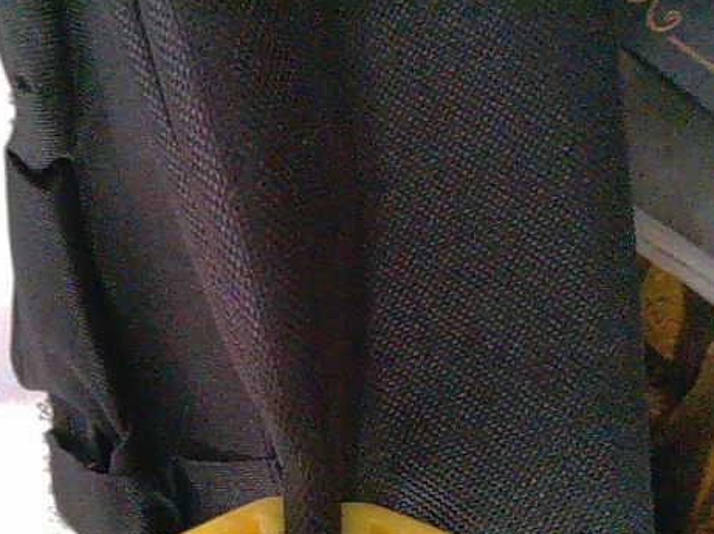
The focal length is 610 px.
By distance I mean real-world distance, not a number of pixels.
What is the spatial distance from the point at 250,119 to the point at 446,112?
36 millimetres

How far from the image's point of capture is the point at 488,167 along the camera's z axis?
3.87 inches

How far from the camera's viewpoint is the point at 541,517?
99 millimetres

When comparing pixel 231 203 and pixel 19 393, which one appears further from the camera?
pixel 19 393

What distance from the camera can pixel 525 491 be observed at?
9.8 cm

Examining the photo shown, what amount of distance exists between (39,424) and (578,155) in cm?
67.9

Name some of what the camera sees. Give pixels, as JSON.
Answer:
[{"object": "black fabric", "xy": [315, 386]}]

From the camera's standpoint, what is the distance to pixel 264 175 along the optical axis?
0.075 metres

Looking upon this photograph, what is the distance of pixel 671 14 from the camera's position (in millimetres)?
127

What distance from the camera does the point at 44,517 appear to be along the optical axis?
636mm

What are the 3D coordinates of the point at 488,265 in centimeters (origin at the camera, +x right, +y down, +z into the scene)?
(2.1, 0.0, 9.9)

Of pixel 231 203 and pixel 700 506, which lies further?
pixel 700 506

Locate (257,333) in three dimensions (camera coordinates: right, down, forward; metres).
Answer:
(-0.012, 0.008, 0.075)

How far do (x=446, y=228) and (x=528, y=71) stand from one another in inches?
1.07

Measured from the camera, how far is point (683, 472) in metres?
0.130

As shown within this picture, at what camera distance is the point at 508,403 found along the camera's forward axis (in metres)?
0.099

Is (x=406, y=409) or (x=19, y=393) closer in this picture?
(x=406, y=409)
